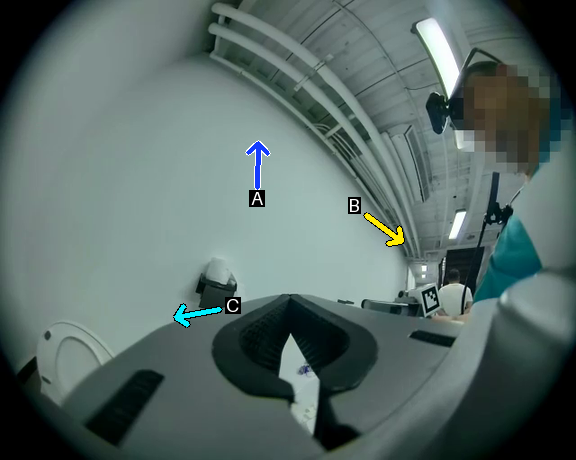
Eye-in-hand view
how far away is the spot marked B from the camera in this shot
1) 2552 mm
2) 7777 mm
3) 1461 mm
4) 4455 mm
1)
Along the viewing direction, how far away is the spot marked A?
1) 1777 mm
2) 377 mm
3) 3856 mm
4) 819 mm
4)
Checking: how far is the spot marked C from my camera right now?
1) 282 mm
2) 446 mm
2)
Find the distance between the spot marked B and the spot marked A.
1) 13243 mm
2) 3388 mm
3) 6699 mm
2)
